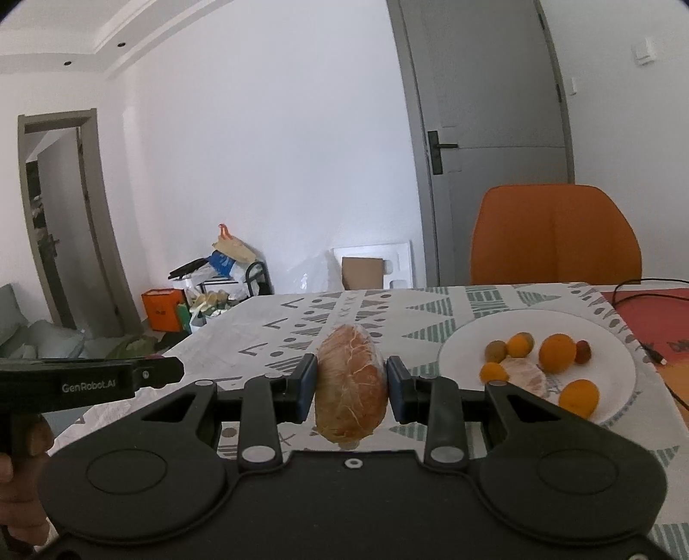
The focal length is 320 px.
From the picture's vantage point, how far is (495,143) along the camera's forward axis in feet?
4.795

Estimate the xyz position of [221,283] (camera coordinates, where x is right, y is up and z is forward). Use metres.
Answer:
(-0.874, 0.009, 1.996)

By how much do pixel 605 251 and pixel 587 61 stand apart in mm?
1025

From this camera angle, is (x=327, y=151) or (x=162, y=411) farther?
(x=327, y=151)

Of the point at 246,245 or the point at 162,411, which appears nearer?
the point at 162,411

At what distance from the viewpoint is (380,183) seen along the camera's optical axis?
1714mm

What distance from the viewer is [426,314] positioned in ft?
1.567

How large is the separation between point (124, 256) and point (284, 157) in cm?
170.5

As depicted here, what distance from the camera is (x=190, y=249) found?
2.210 meters

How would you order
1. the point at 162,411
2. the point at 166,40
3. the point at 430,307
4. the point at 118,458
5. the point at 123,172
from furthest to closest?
the point at 123,172
the point at 166,40
the point at 430,307
the point at 162,411
the point at 118,458

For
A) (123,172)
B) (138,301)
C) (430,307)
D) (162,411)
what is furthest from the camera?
(138,301)

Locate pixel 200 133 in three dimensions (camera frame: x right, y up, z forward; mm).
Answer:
(-1068, 1051, 1872)

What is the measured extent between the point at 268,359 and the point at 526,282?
24.40 inches

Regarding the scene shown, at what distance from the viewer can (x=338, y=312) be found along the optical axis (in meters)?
0.534

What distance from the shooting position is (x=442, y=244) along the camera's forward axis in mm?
1727

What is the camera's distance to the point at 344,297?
0.594 meters

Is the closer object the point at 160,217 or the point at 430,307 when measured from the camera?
the point at 430,307

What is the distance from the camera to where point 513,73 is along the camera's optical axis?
1288 mm

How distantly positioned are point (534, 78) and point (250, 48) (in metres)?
1.719

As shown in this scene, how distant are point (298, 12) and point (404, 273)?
1.769m

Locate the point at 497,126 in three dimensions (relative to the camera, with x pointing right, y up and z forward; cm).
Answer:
(75.2, 83.1, 142.8)

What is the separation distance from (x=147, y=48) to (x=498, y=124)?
269.2cm

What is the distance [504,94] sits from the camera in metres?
1.350
